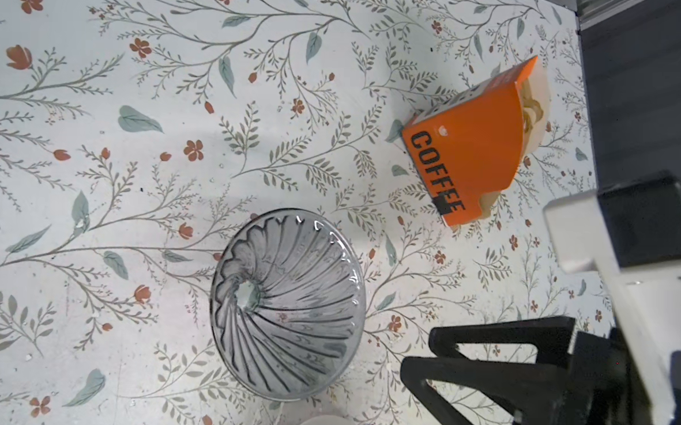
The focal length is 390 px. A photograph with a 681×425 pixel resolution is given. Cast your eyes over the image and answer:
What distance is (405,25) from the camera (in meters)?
0.454

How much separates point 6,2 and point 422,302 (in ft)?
1.372

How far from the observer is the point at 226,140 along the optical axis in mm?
310

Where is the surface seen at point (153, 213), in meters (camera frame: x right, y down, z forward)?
(-0.139, 0.001, 0.268)

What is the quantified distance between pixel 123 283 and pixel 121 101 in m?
0.124

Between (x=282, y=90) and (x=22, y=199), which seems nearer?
(x=22, y=199)

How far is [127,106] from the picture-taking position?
0.873 ft

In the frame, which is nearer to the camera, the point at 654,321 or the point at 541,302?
the point at 654,321

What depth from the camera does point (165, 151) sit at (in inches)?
10.98

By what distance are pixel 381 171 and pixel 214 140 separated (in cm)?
17.5

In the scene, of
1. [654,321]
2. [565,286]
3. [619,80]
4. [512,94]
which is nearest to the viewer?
[654,321]

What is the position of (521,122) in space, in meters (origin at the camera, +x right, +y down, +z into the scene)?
(0.140, -0.067, 0.349)

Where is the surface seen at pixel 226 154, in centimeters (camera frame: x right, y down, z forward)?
(-9.5, -4.4, 30.9)

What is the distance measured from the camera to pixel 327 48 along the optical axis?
1.265 ft

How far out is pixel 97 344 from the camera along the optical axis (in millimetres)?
235

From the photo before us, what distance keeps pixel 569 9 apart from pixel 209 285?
698mm

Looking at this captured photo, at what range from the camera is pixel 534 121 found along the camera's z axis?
15.14 inches

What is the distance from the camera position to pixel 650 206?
0.583ft

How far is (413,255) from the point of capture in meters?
0.418

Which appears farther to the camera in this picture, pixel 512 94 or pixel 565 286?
pixel 565 286

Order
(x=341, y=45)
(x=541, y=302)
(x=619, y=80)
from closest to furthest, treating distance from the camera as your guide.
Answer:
(x=341, y=45) → (x=541, y=302) → (x=619, y=80)

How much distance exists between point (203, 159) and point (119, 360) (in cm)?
15.1

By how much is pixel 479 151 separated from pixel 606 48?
489 mm
